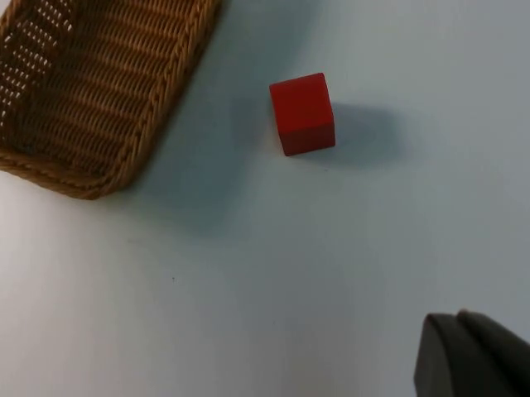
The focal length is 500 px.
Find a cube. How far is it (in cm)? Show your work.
Pixel: (301, 99)
Endpoints: (295, 78), (312, 151)
Span in the image = √((312 − 295)² + (151 − 78)²) = 75 px
True span ≈ 6.6 cm
Depth = focal length × true span / span in the image = 500 × 6.6 / 75 = 44.0 cm
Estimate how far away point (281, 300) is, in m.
0.430
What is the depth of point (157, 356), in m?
0.432
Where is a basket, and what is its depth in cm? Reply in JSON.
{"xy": [96, 70], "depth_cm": 52.4}
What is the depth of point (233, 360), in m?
0.421
